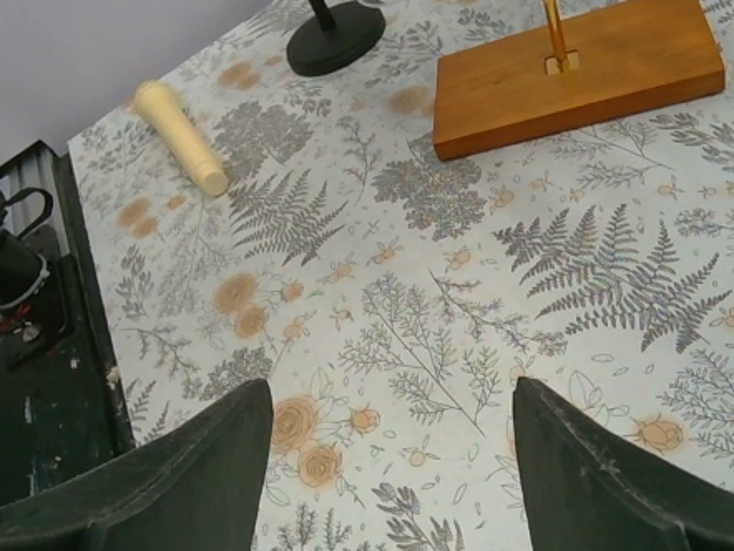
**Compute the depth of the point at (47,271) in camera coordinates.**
about 65.6 cm

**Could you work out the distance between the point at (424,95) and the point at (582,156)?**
about 18.4 cm

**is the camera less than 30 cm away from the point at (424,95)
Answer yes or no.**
no

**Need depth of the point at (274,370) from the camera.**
about 46.1 cm

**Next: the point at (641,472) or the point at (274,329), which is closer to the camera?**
the point at (641,472)

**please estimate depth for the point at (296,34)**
about 75.3 cm

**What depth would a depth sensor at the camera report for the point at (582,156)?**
about 46.9 cm

